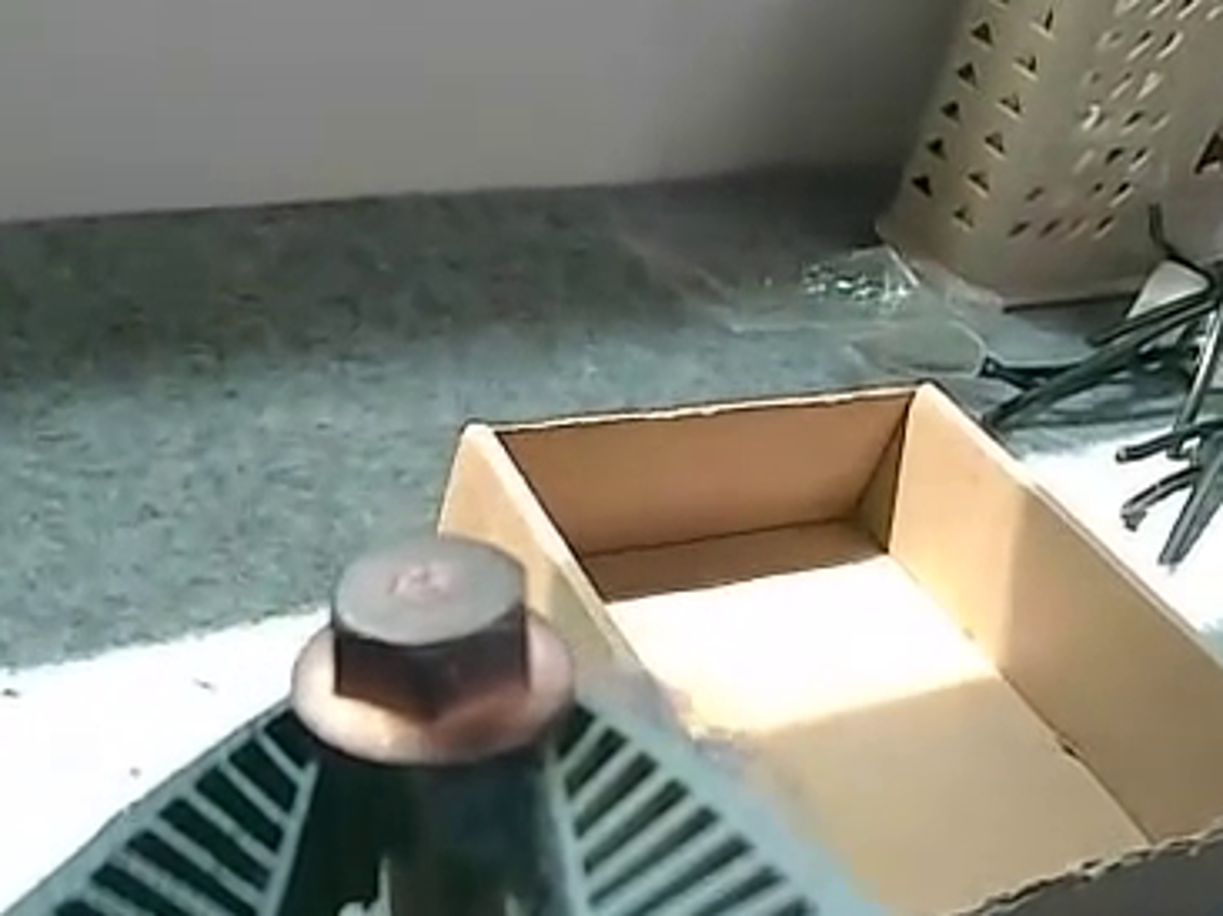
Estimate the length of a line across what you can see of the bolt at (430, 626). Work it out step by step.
Real span ≈ 1.5 cm
Edge pixels: (333, 634), (526, 620)
Span in pixels = √((526 − 333)² + (634 − 620)²) = 194 px
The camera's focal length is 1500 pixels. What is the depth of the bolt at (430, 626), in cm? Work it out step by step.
Distance from the camera = focal length × real span / span in pixels = 1500 × 1.5 / 194 = 11.6 cm
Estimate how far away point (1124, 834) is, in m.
0.37
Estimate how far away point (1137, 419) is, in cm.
54.1
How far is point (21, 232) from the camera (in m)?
0.49
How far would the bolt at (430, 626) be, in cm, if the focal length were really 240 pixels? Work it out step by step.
Distance from the camera = focal length × real span / span in pixels = 240 × 1.5 / 194 = 1.9 cm
